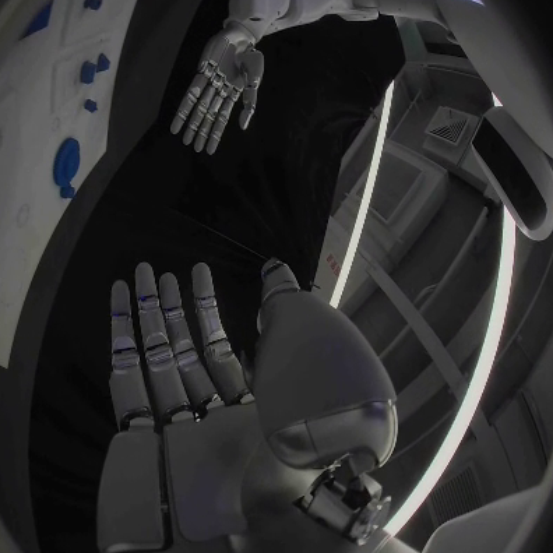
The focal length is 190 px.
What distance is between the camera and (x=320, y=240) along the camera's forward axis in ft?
4.539

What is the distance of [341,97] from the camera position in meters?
1.008

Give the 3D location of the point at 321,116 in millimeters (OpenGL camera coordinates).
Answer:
(303, 819, -1041)

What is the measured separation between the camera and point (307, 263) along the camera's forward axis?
1.335 m

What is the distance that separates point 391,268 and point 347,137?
146.4 centimetres

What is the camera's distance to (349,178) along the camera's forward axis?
295.4 cm

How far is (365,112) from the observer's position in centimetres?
117.1

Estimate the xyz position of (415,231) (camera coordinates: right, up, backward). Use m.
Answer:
(1.684, 0.458, -1.933)

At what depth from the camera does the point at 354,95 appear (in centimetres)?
102.8

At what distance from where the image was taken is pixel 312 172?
1.144 metres

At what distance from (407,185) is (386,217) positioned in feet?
1.432

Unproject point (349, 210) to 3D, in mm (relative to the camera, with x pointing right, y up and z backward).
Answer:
(1198, 869, -2904)

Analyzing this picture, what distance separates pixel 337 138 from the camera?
1.213m

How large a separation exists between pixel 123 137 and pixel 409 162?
275.1 cm

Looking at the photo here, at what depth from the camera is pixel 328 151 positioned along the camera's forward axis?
3.966 feet
